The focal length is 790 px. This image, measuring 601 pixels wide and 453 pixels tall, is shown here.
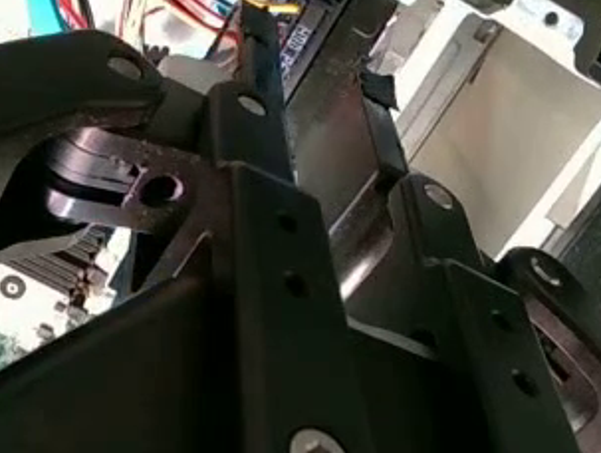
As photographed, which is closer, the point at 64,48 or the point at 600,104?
the point at 64,48

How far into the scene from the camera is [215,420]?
7.4 cm

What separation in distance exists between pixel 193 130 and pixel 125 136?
1.4 cm

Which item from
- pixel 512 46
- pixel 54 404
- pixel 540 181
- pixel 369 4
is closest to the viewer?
pixel 54 404

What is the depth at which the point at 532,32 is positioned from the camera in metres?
0.173

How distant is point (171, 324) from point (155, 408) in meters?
0.011

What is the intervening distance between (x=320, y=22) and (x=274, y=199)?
8.9 cm

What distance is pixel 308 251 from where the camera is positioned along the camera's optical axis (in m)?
0.091

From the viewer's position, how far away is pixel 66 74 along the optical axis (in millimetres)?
98

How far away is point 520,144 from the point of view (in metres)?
0.237

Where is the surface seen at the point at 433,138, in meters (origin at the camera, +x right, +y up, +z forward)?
(0.057, 0.038, 0.337)

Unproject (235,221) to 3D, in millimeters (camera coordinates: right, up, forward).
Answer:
(-7, 1, 89)

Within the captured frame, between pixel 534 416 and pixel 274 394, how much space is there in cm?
3.1

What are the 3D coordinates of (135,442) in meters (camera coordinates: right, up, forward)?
(-0.014, -0.018, 0.068)

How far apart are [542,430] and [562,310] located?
3.6 centimetres

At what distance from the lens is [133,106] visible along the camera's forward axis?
0.104 m

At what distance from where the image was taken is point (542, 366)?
9.4 centimetres

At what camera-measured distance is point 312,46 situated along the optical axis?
0.177m

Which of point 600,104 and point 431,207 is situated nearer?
point 431,207

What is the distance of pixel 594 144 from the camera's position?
6.82 inches

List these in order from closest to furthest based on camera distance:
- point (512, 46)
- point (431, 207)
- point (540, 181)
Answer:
point (431, 207), point (540, 181), point (512, 46)

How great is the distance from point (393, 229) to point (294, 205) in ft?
0.097

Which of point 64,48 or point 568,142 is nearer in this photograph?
point 64,48
